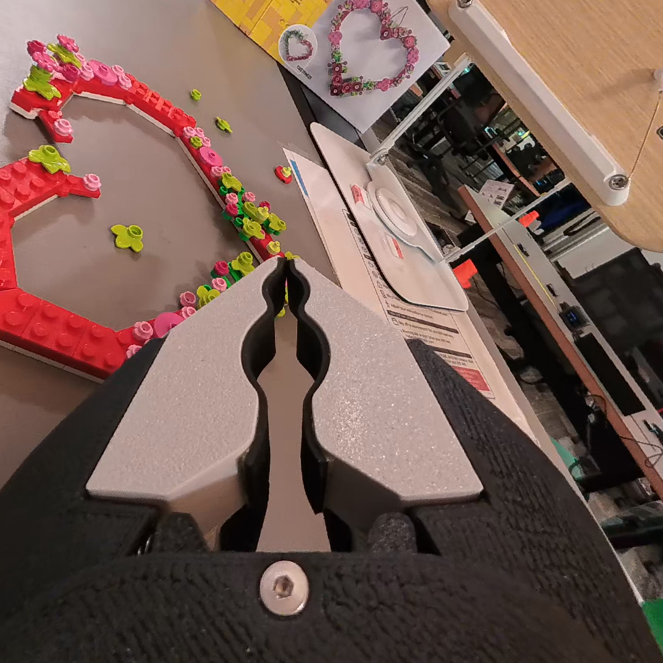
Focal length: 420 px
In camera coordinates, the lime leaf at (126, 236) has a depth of 18 centimeters.
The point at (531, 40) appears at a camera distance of 35 centimeters.
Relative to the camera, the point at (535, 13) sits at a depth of 34 centimeters.
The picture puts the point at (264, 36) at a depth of 43 centimeters.
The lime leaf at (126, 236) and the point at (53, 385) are 8 centimeters apart.
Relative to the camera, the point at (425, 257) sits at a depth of 46 centimeters.
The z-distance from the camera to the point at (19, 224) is 15 centimeters.
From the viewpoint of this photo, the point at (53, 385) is 13 centimeters away.
